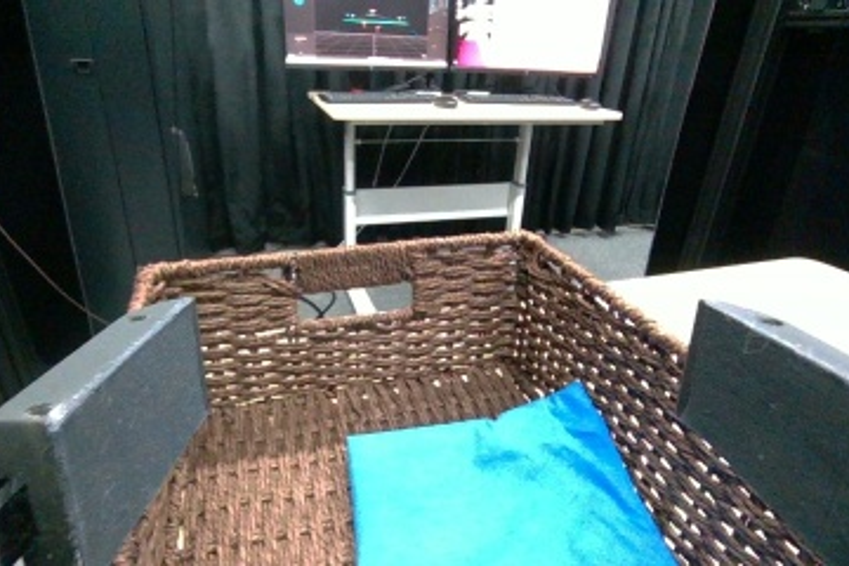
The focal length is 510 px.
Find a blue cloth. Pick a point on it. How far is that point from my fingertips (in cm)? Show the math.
Where the fingertips would meet: at (439, 316), depth ≈ 11.4 cm
Blue cloth: at (498, 489), depth ≈ 28.5 cm
Ahead = object depth - fingertip depth = 28.5 - 11.4 = 17.1 cm
Right of the fingertips ≈ 4.8 cm
Down from the fingertips ≈ 10.8 cm
Total distance = √(ahead² + right² + down²) = √(17.1² + 4.8² + 10.8²) = 20.8 cm
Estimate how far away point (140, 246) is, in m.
1.448
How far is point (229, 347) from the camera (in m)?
0.338
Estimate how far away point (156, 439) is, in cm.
7.9
